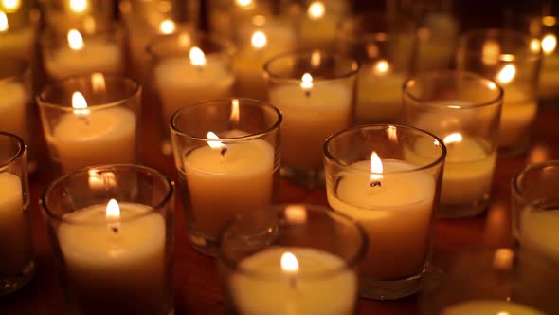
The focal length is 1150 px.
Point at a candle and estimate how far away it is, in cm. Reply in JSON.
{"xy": [388, 213], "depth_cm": 52.0}
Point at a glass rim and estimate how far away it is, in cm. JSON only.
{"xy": [313, 275], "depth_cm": 45.2}
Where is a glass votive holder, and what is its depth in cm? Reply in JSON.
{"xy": [388, 200], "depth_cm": 52.5}
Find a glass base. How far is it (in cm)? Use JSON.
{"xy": [390, 287], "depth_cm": 53.2}
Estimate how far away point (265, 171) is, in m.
0.563
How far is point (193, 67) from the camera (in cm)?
68.0
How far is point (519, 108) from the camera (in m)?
0.657
